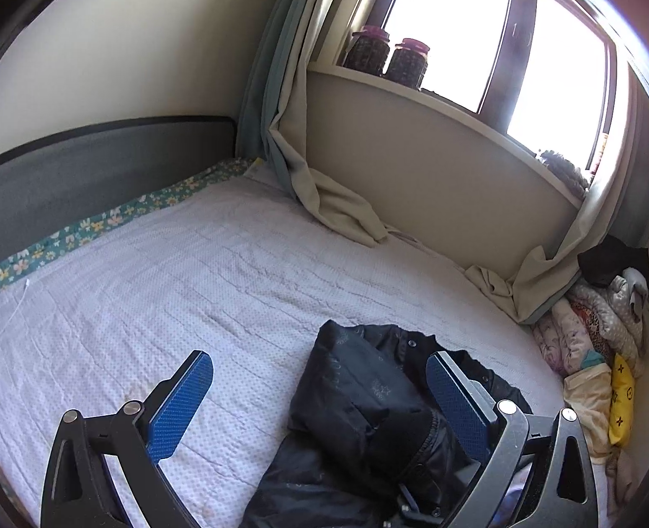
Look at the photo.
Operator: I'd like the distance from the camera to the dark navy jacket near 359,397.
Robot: 290 millimetres
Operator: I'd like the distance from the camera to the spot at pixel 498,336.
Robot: 605 millimetres
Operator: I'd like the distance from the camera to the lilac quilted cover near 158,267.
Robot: 425 millimetres
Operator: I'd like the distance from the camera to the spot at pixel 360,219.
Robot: 823 millimetres
